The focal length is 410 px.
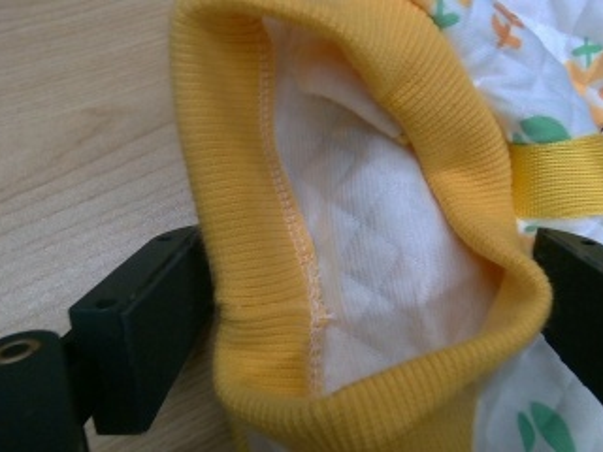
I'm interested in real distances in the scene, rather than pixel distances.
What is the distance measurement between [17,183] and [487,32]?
12.4 centimetres

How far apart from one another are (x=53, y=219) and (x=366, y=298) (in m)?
0.081

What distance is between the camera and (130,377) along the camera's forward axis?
0.063 meters

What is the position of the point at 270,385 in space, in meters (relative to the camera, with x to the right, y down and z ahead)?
(-0.005, 0.028, 0.072)

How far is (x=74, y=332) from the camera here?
6.2 centimetres

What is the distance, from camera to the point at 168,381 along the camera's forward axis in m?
0.073

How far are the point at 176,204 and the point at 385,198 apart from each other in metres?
0.056

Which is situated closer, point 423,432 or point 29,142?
point 423,432

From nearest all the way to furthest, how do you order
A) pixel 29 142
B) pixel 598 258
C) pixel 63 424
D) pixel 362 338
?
pixel 63 424, pixel 598 258, pixel 362 338, pixel 29 142

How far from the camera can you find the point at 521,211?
9.9 centimetres

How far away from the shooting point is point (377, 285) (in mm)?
93

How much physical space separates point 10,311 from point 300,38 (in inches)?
3.67

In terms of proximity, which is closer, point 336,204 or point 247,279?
point 247,279

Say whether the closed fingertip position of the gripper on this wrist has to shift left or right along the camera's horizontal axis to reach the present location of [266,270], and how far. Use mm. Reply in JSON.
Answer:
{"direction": "left", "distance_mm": 24}

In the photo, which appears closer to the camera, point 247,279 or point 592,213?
point 247,279

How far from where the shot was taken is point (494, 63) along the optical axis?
0.313 ft

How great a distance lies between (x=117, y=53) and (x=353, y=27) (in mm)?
79

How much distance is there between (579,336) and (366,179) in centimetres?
5.4

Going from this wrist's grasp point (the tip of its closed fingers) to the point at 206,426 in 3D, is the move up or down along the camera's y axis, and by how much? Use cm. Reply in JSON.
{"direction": "down", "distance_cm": 3.8}

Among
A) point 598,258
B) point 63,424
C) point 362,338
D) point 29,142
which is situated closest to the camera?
point 63,424

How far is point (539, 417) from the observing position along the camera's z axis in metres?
0.086

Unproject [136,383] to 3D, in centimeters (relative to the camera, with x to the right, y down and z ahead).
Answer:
(-2.5, 2.4, 6.3)

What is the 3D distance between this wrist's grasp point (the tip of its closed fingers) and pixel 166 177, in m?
0.058

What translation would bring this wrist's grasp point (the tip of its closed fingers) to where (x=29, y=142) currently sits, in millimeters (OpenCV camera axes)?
(-90, -30, 2)

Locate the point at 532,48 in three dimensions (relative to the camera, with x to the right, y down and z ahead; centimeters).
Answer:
(5.8, -4.5, 9.8)

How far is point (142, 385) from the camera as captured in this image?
6.4cm

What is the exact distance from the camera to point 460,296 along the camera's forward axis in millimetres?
85
